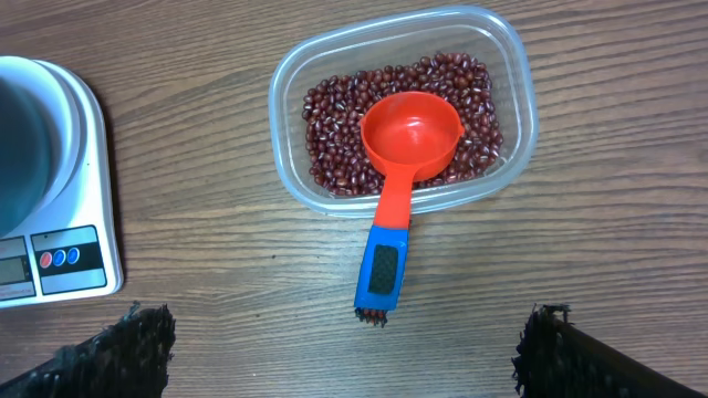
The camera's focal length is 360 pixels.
- Give the vertical distance between the gripper's pointing direction and the orange scoop at <412, 125> in the hand-mounted camera view. (Unit: inches) Reply in plain English.
- Estimate: 0.4 inches up.
- so is the scale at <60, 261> left of the tool tip or what
- yes
- Tell me which way, left or right, the TCP should go for the orange scoop at <412, 125>. Reply in plain English.
- It's right for the orange scoop at <412, 125>.
- How much more must the gripper move forward for its fingers to be level with the scale in inches? Reply in plain English.
- That'd be 7.4 inches.
- What's the along-axis gap between the gripper tips and the orange scoop at <412, 125> in inches? Reply in plain English.
- Around 7.3 inches to go.
